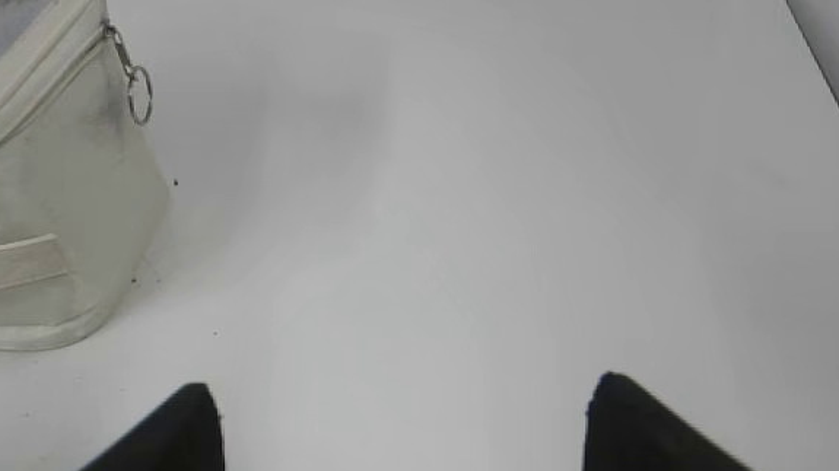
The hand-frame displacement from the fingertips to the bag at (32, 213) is 155mm to the left, 24mm down and 195mm forward.
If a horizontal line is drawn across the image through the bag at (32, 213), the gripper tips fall below it.
